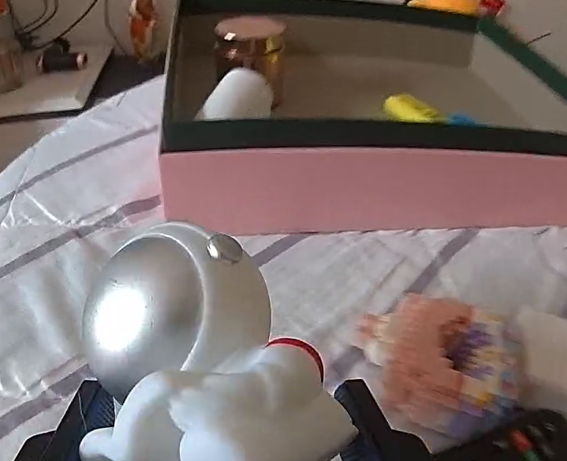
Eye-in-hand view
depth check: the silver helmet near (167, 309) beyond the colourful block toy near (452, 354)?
No.
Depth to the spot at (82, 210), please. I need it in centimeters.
About 22.6 centimeters.
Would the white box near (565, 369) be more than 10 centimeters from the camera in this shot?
Yes.
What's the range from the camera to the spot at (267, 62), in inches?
About 11.6 inches.
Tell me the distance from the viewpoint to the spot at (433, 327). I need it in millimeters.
About 162 millimeters.
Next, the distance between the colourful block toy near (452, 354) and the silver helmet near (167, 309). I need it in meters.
About 0.108 meters.
